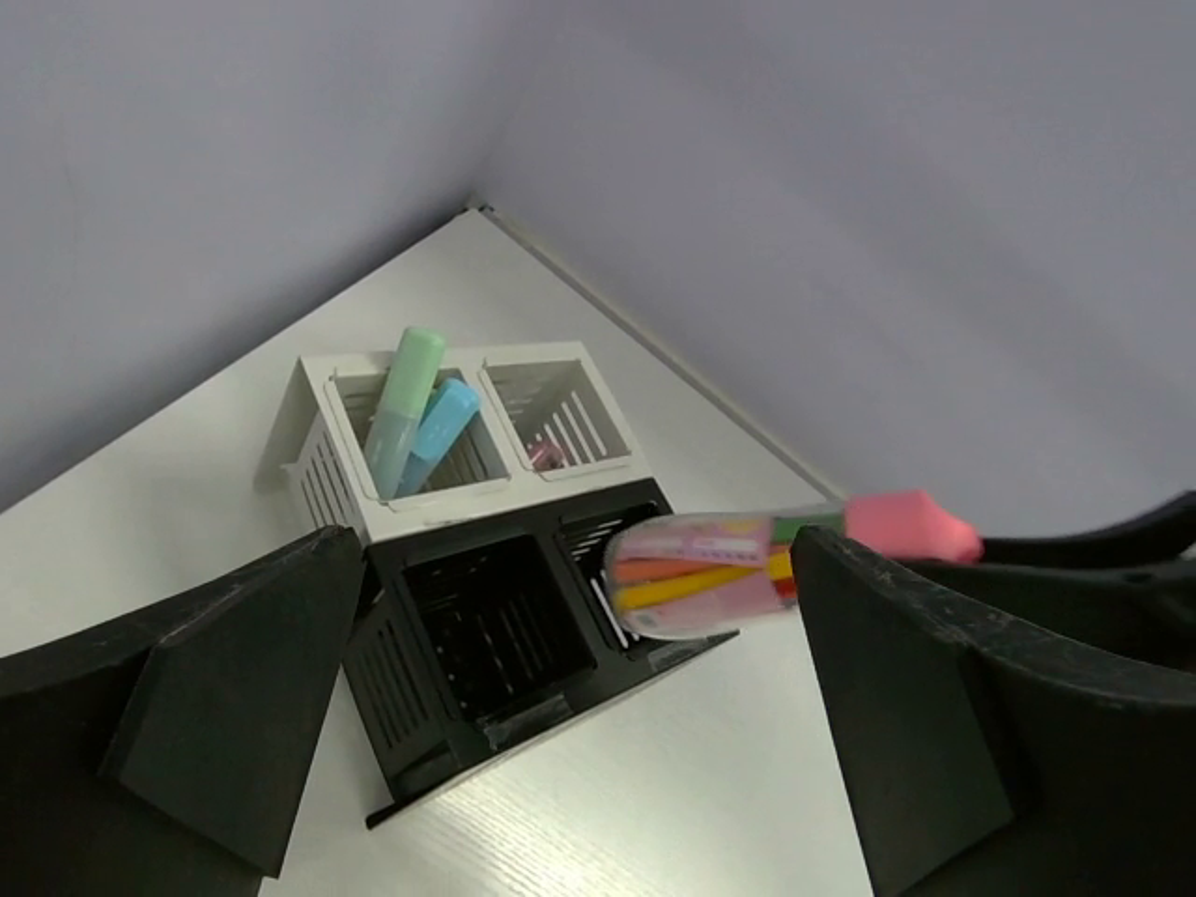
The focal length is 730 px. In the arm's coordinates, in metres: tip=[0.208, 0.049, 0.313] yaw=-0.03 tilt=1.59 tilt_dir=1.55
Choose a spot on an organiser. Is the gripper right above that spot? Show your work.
Organiser: at (542, 391)
Going straight down, the gripper lands at: (273, 845)
Error right in the image: about 0.082 m
Error up in the image: about 0.266 m
Image right, in the arm's axes = (cos(yaw), sin(yaw)) = (cos(-0.03), sin(-0.03)) = (1.000, -0.030)
Image up, in the arm's axes = (-sin(yaw), cos(yaw)) = (0.030, 1.000)
Move = error right * image right + error up * image up = 0.082 * (1.000, -0.030) + 0.266 * (0.030, 1.000) = (0.090, 0.264) m
Target = tip + move = (0.208, 0.049) + (0.090, 0.264) = (0.298, 0.313) m
Length of the move = sqrt(0.090^2 + 0.264^2) = 0.279 m
Lined up (within 0.02 m)? 0.279 >= 0.02, so no
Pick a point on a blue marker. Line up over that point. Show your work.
Blue marker: at (455, 402)
Going straight down, the gripper lands at: (273, 845)
Error right in the image: about 0.015 m
Error up in the image: about 0.192 m
Image right, in the arm's axes = (cos(yaw), sin(yaw)) = (cos(-0.03), sin(-0.03)) = (1.000, -0.030)
Image up, in the arm's axes = (-sin(yaw), cos(yaw)) = (0.030, 1.000)
Move = error right * image right + error up * image up = 0.015 * (1.000, -0.030) + 0.192 * (0.030, 1.000) = (0.021, 0.192) m
Target = tip + move = (0.208, 0.049) + (0.021, 0.192) = (0.229, 0.241) m
Length of the move = sqrt(0.021^2 + 0.192^2) = 0.193 m
Lined up already (within 0.02 m)? 0.193 >= 0.02, so no
